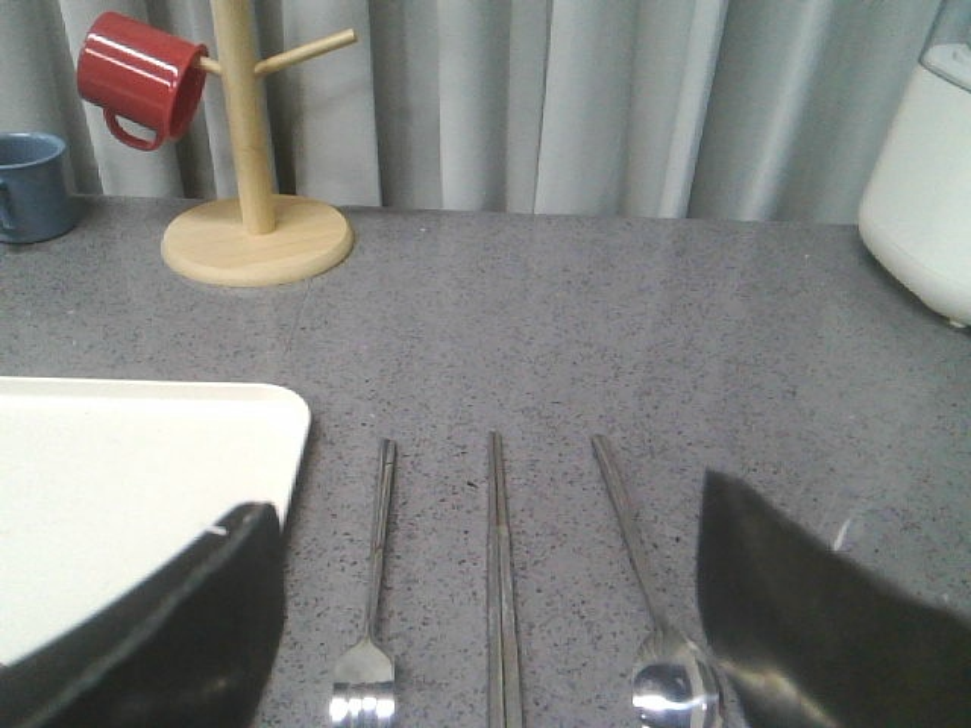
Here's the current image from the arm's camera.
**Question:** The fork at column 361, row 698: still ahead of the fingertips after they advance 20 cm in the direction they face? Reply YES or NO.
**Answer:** NO

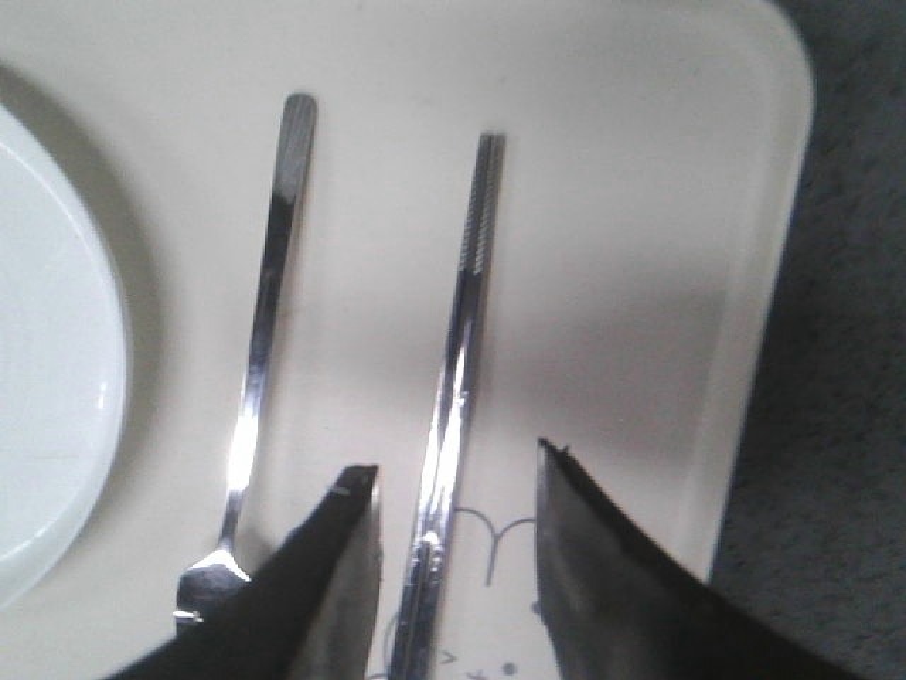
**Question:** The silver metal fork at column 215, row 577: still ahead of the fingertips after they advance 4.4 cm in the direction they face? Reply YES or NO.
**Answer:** YES

